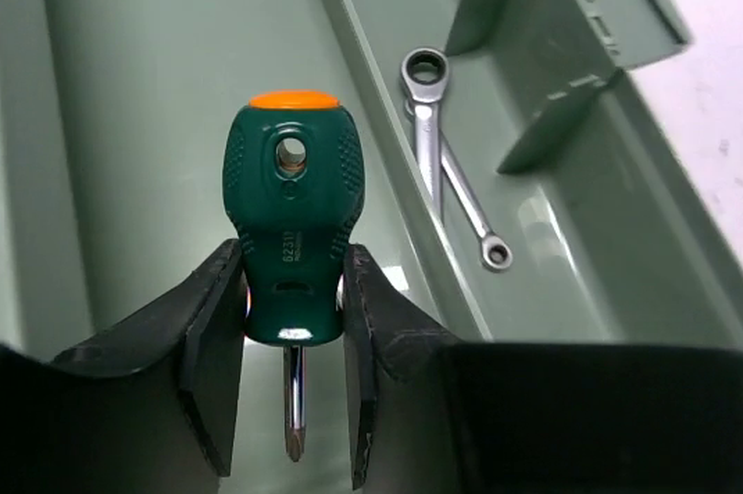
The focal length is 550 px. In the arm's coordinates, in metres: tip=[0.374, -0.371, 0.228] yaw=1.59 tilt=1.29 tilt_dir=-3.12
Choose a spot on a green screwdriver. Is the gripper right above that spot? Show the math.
Green screwdriver: pixel (292, 175)
Where the gripper would land: (296, 255)
Gap right in the image ≈ 0.000 m
Gap up in the image ≈ 0.007 m
Image right, in the arm's axes = (cos(yaw), sin(yaw)) = (cos(1.59), sin(1.59)) = (-0.019, 1.000)
Image up, in the arm's axes = (-sin(yaw), cos(yaw)) = (-1.000, -0.019)
Move = gap right * image right + gap up * image up = 0.000 * (-0.019, 1.000) + 0.007 * (-1.000, -0.019) = (-0.007, 0.000) m
Goal = tip + move = (0.374, -0.371) + (-0.007, 0.000) = (0.367, -0.371) m
Length of the move = sqrt((-0.007)^2 + 0.000^2) = 0.007 m
Lined up (within 0.02 m)? 0.007 < 0.02, so yes
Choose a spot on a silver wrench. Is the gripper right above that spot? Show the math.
Silver wrench: pixel (445, 153)
Where the gripper would land: (296, 255)
Gap right in the image ≈ 0.095 m
Gap up in the image ≈ 0.131 m
Image right, in the arm's axes = (cos(yaw), sin(yaw)) = (cos(1.59), sin(1.59)) = (-0.019, 1.000)
Image up, in the arm's axes = (-sin(yaw), cos(yaw)) = (-1.000, -0.019)
Move = gap right * image right + gap up * image up = 0.095 * (-0.019, 1.000) + 0.131 * (-1.000, -0.019) = (-0.133, 0.093) m
Goal = tip + move = (0.374, -0.371) + (-0.133, 0.093) = (0.241, -0.278) m
Length of the move = sqrt((-0.133)^2 + 0.093^2) = 0.162 m
Lined up (within 0.02 m)? 0.162 >= 0.02, so no
